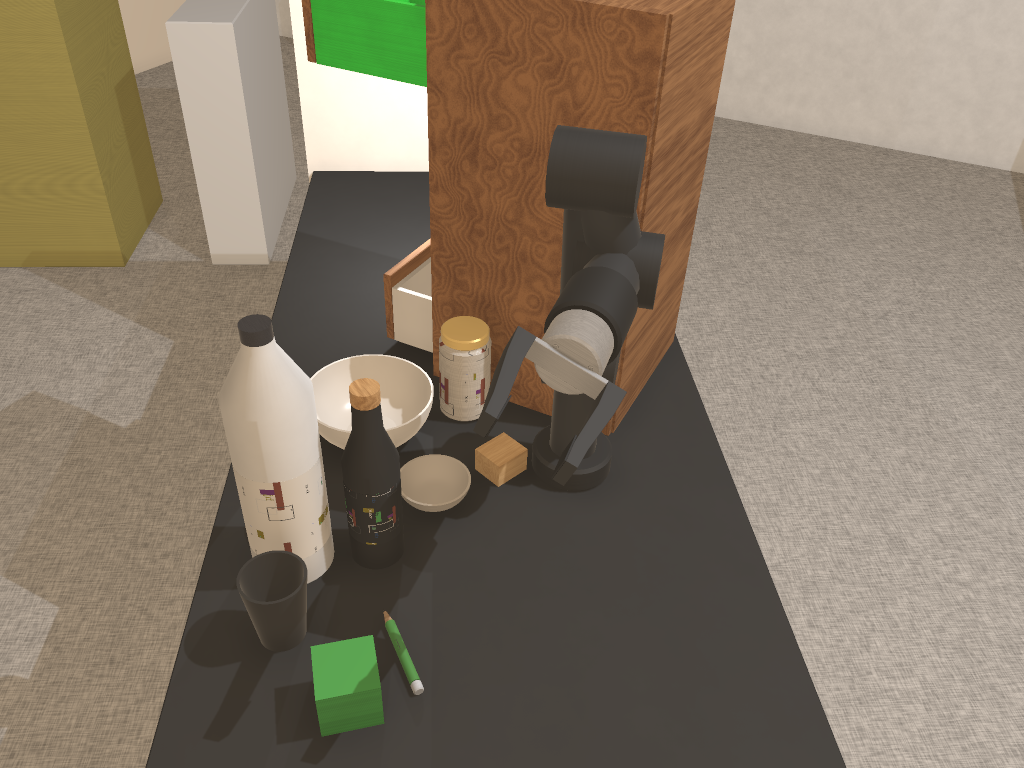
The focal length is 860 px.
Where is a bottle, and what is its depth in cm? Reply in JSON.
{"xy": [276, 449], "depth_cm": 81.0}
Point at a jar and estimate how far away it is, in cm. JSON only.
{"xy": [464, 367], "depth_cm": 109.8}
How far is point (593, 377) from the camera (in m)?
0.707
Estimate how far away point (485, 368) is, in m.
1.116
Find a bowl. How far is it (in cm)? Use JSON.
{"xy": [434, 482], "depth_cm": 105.8}
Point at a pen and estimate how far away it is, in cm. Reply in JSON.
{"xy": [403, 654], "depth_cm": 85.3}
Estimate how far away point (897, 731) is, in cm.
155.7
